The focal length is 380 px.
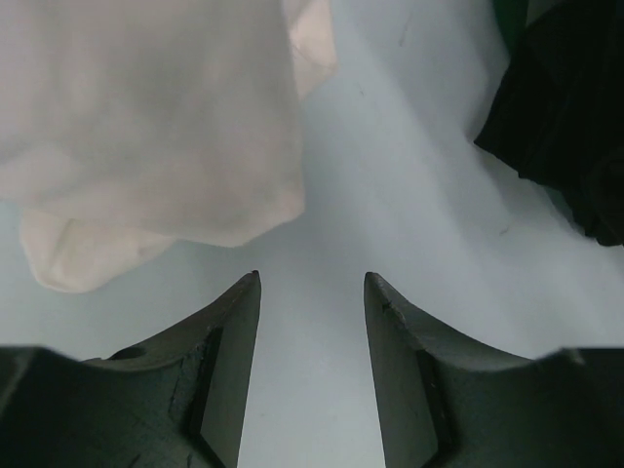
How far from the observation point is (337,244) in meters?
0.227

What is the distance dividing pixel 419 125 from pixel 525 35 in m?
0.069

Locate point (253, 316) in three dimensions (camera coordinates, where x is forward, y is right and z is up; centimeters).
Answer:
(13.4, -2.2, -2.8)

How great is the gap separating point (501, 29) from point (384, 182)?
12.0 cm

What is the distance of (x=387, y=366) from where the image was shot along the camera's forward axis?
0.105 m

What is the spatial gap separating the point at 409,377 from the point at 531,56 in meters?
0.194

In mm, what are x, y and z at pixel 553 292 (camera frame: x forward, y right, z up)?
(244, 154, -36)

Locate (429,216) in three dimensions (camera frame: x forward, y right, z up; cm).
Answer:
(23.3, 7.0, 1.2)

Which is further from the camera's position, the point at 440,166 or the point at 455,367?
the point at 440,166

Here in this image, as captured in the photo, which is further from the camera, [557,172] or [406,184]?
[406,184]

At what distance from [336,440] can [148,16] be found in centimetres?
26.3

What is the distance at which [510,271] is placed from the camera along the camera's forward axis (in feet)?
0.788

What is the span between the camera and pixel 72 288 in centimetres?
21.1

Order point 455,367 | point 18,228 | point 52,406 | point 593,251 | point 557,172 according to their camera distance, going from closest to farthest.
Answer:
point 52,406 < point 455,367 < point 557,172 < point 18,228 < point 593,251

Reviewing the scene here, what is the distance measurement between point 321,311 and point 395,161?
10.1 centimetres

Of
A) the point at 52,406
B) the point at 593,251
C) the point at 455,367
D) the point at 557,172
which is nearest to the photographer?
the point at 52,406

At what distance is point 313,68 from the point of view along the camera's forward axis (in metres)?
0.220

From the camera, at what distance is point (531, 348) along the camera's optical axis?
9.58 inches

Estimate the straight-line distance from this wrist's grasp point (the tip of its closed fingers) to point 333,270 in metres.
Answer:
0.079

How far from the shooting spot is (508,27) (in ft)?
0.747

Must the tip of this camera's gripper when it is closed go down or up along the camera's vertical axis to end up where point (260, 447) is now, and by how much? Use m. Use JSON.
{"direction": "down", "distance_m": 0.107}

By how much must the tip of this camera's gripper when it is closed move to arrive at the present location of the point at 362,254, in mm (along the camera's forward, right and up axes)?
(80, 30, 7)

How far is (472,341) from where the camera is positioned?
8.4 cm

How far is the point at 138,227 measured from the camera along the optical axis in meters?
0.208

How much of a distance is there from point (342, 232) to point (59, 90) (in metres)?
0.170

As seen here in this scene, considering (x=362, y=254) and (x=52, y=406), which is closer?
(x=52, y=406)

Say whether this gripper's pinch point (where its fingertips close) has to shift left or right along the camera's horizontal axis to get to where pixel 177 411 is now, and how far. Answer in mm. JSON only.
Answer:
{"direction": "left", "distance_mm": 21}
